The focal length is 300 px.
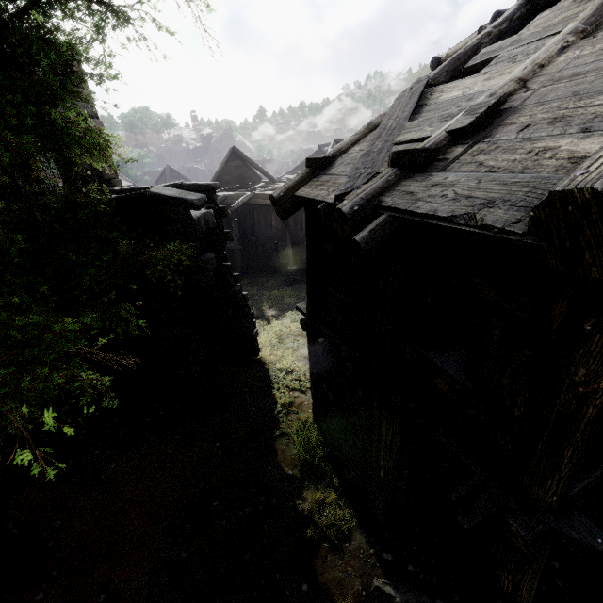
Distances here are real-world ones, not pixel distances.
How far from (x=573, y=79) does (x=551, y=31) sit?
209 cm

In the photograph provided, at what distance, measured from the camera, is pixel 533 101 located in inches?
122

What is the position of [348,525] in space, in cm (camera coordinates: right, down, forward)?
(98, 468, 630)

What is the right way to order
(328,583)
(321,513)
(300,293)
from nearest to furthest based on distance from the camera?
(328,583)
(321,513)
(300,293)

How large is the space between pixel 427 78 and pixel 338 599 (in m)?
9.37

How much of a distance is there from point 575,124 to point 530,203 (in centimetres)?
107

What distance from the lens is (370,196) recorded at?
3357 mm

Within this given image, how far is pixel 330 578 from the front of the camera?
221 inches

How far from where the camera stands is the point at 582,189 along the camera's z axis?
152 cm

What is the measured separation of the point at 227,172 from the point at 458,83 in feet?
79.1

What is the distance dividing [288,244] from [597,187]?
60.8ft

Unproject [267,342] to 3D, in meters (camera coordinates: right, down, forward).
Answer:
(-1.57, 1.87, 13.73)

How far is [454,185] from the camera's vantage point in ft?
8.87

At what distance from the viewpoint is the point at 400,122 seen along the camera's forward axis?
471 centimetres

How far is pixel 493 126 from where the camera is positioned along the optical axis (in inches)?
125

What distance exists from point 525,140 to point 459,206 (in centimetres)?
101

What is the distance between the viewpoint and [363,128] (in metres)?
5.64

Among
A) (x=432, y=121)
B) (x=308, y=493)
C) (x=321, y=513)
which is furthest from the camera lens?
(x=308, y=493)

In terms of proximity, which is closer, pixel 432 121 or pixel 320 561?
pixel 432 121

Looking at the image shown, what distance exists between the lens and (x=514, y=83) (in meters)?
3.51

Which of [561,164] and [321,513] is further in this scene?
[321,513]

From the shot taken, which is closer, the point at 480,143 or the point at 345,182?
the point at 480,143

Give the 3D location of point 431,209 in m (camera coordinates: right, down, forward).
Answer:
(1.13, -0.80, 2.62)
